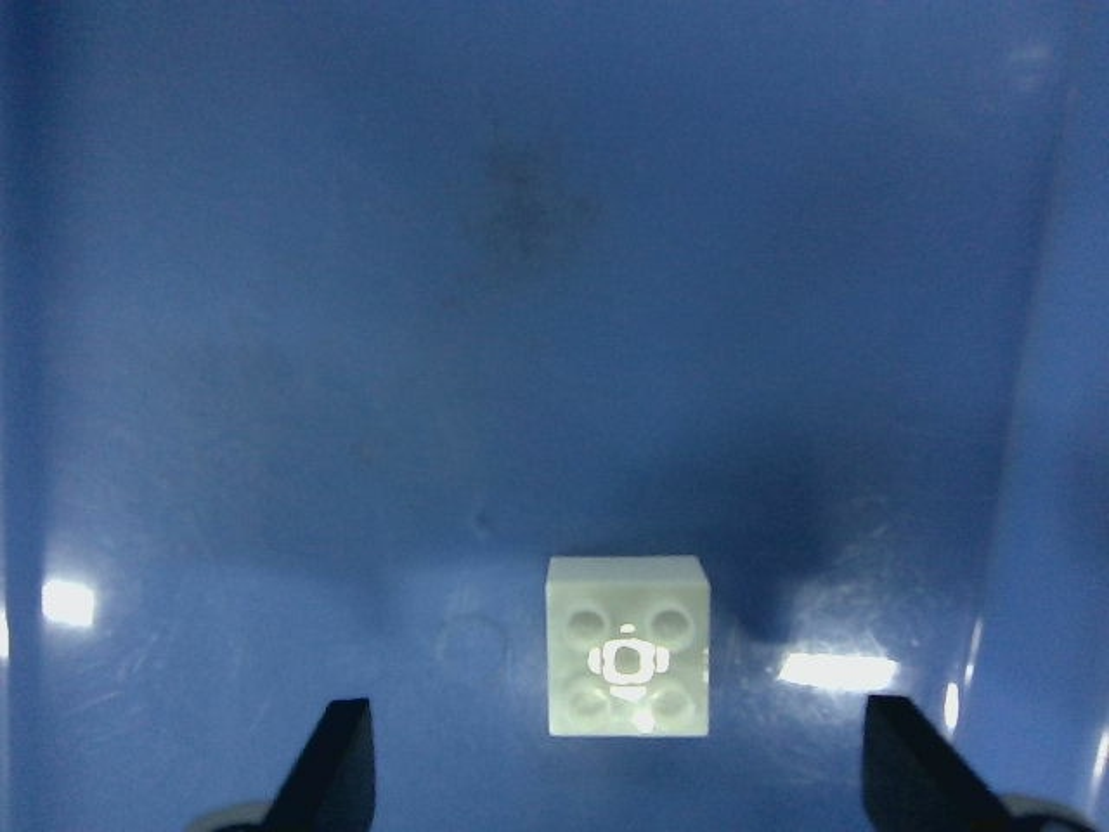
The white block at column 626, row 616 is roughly 3.1 cm across.
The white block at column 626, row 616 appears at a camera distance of 15.4 cm.
